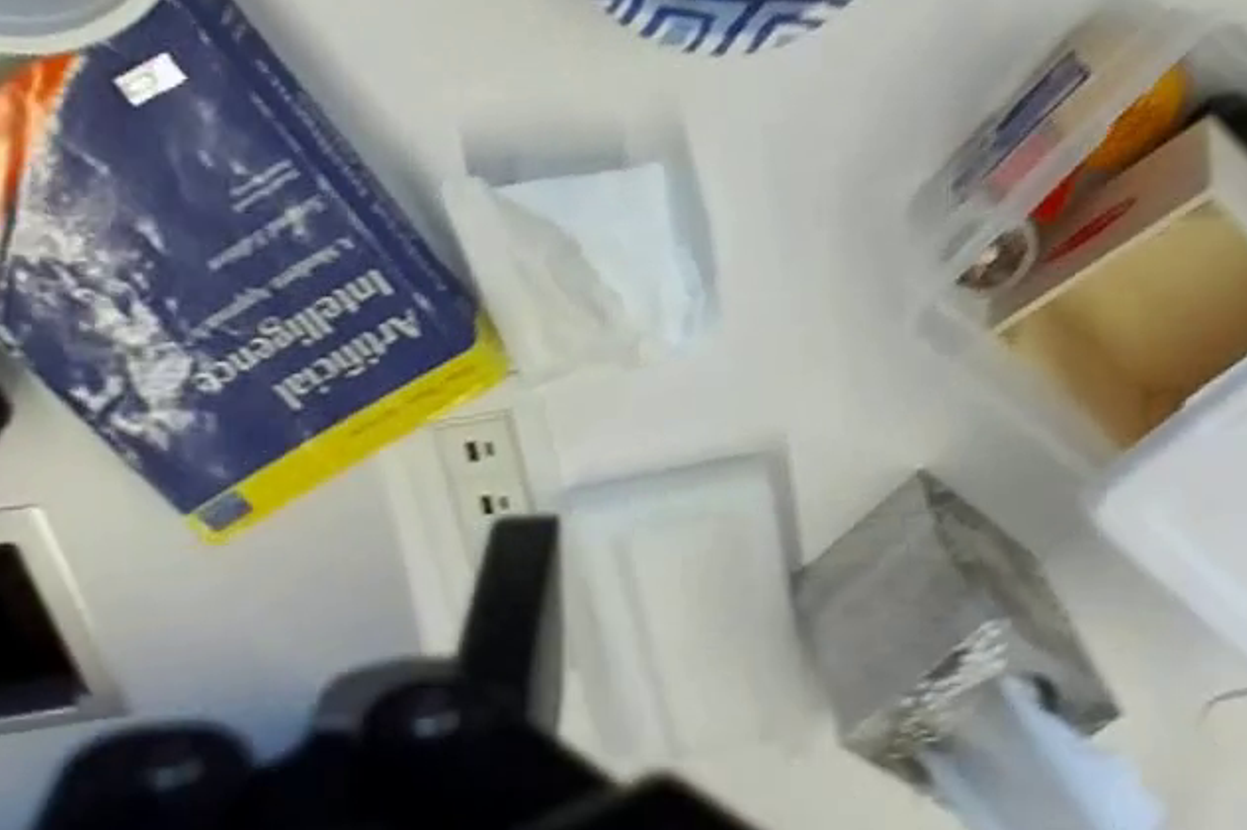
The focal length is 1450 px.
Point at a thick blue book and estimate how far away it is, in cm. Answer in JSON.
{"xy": [141, 212], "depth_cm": 65.1}
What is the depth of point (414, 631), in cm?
85.9
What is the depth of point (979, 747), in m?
0.746
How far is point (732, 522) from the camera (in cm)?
82.9
